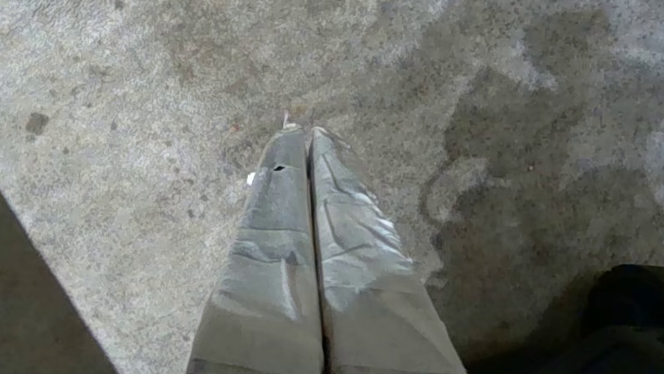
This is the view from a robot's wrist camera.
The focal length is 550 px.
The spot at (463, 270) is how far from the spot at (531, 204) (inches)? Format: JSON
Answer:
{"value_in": 4}
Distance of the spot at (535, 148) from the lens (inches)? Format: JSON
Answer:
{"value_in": 21}
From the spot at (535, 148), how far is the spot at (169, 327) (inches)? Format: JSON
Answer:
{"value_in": 15}
